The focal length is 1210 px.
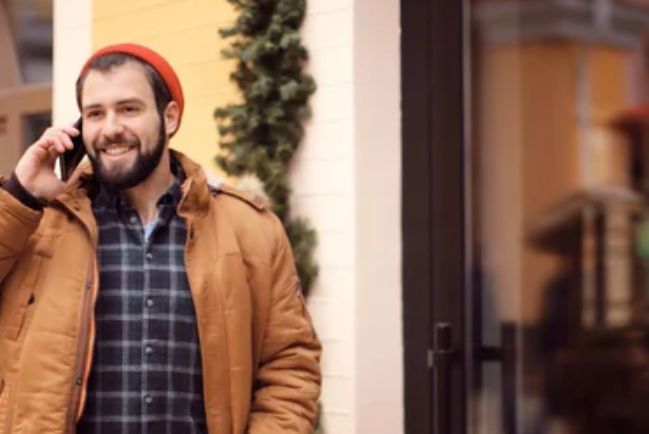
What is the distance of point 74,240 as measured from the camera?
2.42 m

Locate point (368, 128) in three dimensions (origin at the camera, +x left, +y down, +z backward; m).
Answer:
(-0.11, -0.23, -3.14)

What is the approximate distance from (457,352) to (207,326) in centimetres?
85

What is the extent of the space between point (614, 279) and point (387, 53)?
94 cm

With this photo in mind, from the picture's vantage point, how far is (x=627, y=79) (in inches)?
101

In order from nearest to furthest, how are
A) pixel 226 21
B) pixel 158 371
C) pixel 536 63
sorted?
pixel 158 371, pixel 536 63, pixel 226 21

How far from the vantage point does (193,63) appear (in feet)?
11.7

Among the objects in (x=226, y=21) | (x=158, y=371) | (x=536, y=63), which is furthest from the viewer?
(x=226, y=21)

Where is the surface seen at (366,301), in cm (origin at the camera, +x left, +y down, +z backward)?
(-11, 22, -311)

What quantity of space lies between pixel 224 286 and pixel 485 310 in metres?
0.84

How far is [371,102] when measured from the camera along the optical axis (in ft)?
10.3

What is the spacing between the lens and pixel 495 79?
9.89 ft

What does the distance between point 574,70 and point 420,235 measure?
0.64 m

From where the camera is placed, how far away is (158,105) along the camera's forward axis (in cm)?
245

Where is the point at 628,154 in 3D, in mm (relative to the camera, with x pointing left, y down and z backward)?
(-643, -131, -2558)

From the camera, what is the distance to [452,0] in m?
3.13

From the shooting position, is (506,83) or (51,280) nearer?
(51,280)

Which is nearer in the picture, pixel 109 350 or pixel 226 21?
pixel 109 350

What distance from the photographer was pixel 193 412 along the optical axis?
2.43 meters

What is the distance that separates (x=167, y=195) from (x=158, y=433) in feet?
1.59

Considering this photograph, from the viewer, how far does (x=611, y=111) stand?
2.59 m

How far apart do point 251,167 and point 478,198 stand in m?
0.63

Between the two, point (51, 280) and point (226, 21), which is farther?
point (226, 21)
